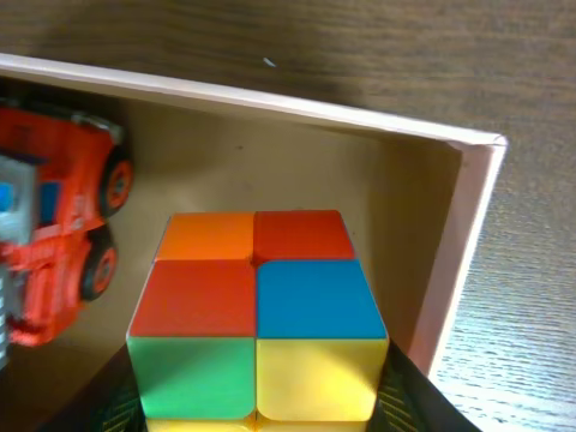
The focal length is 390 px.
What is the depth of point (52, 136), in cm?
15.1
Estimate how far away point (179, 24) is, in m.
0.181
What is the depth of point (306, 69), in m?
0.180
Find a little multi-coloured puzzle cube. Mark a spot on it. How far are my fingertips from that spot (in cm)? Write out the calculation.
Where the fingertips would meet: at (239, 357), depth ≈ 9.5 cm
Little multi-coloured puzzle cube: at (258, 335), depth ≈ 7.3 cm
Ahead = object depth - fingertip depth = 7.3 - 9.5 = -2.2 cm
Right of the fingertips ≈ 0.4 cm
Down from the fingertips ≈ -1.2 cm
Straight-line distance = √(ahead² + right² + down²) = √((-2.2)² + 0.4² + (-1.2)²) = 2.5 cm
